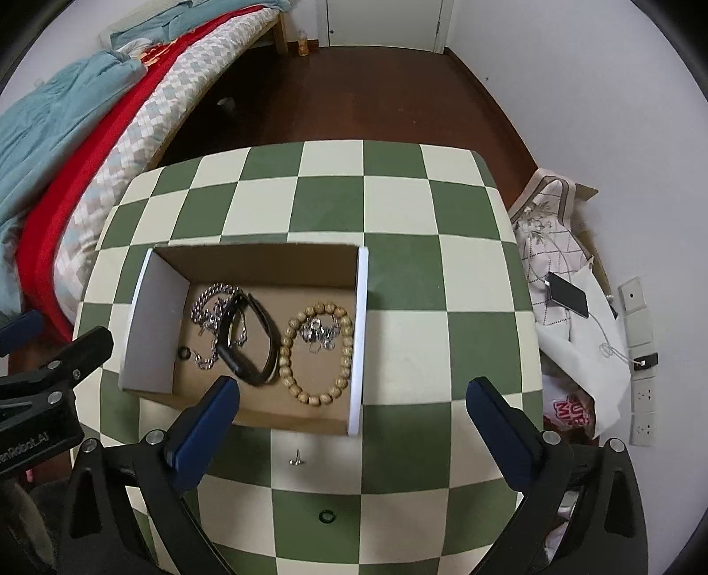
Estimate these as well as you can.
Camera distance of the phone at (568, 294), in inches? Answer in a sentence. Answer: Seen from the camera, the phone at (568, 294) lies at a depth of 18.9in.
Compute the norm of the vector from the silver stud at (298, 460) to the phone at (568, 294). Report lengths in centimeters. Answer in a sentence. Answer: The distance separating the silver stud at (298, 460) and the phone at (568, 294) is roughly 62.9cm.
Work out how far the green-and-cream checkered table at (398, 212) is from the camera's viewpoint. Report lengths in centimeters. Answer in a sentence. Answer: From the viewpoint of this photo, the green-and-cream checkered table at (398, 212) is 26.4cm away.
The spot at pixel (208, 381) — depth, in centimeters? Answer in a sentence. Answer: Seen from the camera, the spot at pixel (208, 381) lies at a depth of 20.7cm.
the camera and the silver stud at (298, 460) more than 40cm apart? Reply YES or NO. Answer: NO
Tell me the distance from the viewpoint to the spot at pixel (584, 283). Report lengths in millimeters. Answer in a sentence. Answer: The spot at pixel (584, 283) lies at roughly 501mm from the camera.
